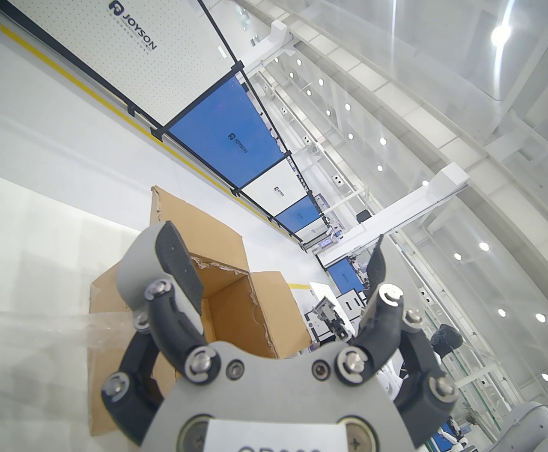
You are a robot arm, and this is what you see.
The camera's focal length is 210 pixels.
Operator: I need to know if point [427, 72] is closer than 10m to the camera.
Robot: Yes
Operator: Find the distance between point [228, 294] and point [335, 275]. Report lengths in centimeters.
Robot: 755.6cm
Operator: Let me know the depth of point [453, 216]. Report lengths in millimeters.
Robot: 7736mm
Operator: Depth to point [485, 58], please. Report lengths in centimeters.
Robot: 425.1cm
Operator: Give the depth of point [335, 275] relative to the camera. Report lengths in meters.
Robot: 7.606m
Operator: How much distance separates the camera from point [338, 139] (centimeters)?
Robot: 961.9cm
